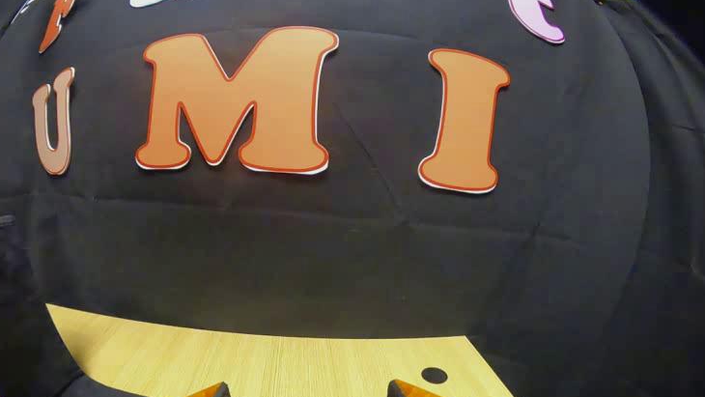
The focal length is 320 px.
How far away does the surface at x=355, y=354 sit from the point where this was shot? ~526 millimetres.
how far away is the pale table located at x=340, y=355 from the camera in this shot ~517 millimetres.
What distance is the dark cloth wall located at x=359, y=230 from the camera at? ~538 millimetres.
Work out how far the surface at x=203, y=271 is from the camera's viewpoint. ~537 millimetres.
i need the depth for the surface at x=566, y=235 ~549 millimetres.
Depth estimate for the surface at x=419, y=315, please. ~577 millimetres.
